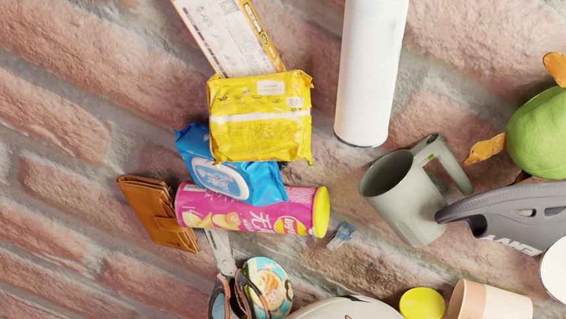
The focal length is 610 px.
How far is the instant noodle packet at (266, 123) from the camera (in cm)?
72.2
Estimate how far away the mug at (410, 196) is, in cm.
78.9
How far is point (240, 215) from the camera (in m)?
0.834
